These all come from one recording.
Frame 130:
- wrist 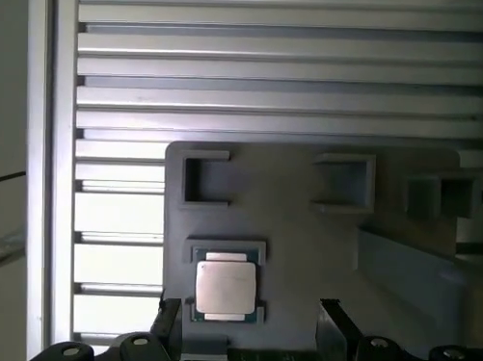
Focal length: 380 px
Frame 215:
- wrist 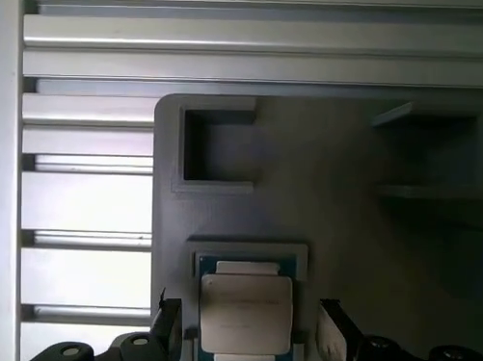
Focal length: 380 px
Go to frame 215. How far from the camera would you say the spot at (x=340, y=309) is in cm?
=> 13.9
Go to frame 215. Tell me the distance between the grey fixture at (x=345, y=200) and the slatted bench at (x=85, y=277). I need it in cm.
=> 13.8
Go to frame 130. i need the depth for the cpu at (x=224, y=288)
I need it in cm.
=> 26.6
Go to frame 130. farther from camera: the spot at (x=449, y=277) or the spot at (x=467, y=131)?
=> spot at (x=467, y=131)
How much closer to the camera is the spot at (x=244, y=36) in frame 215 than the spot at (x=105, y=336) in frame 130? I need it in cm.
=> 9.2
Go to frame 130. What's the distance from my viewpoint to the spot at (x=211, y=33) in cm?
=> 28.7
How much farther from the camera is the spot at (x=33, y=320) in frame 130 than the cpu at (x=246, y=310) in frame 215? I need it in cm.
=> 10.7
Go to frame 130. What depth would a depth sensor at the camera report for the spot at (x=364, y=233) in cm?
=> 27.1
